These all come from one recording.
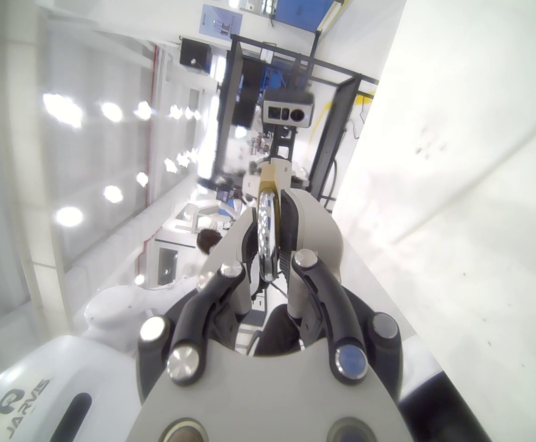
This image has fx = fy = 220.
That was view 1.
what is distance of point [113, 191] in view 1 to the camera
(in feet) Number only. 14.3
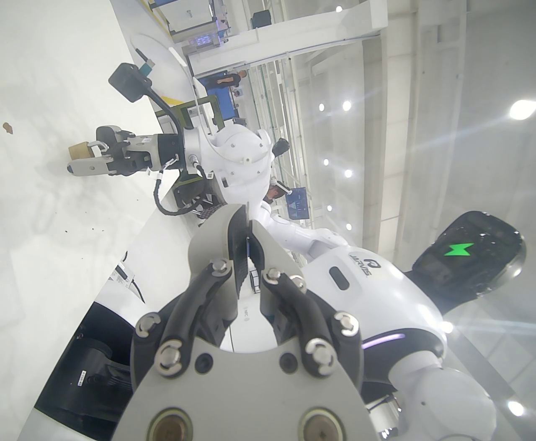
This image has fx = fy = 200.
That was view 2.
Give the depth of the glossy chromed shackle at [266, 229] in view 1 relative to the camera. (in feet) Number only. 0.4
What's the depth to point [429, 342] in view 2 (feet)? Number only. 1.1
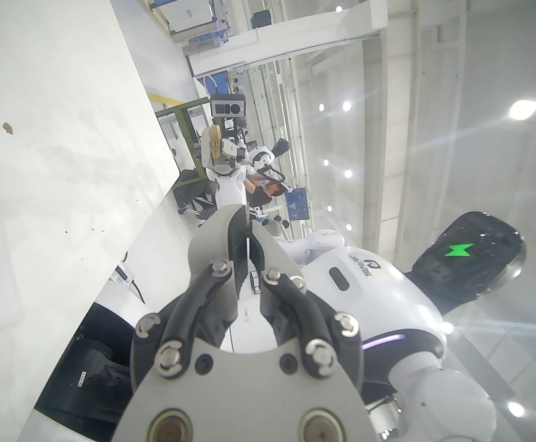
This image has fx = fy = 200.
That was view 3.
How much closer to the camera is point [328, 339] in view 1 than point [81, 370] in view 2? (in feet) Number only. 1.5
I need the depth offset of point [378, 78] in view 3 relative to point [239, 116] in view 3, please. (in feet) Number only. 9.7
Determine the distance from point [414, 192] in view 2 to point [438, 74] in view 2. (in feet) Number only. 6.3
